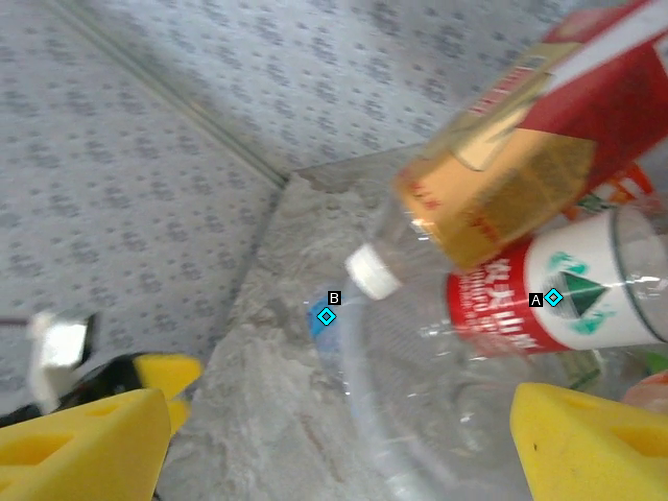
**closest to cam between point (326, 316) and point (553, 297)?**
point (553, 297)

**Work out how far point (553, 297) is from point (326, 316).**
397mm

